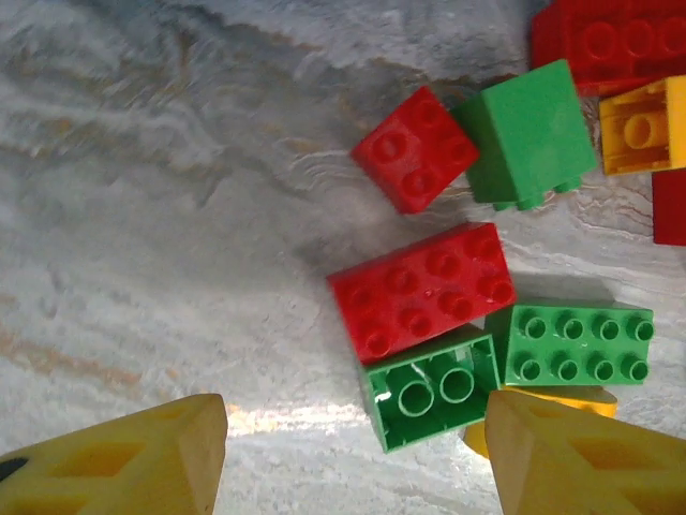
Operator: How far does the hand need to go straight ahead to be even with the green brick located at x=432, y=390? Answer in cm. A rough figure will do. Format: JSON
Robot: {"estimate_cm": 5}
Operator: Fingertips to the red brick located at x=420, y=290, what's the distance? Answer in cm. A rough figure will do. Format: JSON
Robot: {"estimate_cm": 6}
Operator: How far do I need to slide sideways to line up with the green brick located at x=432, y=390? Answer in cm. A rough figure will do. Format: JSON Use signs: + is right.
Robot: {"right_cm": 3}
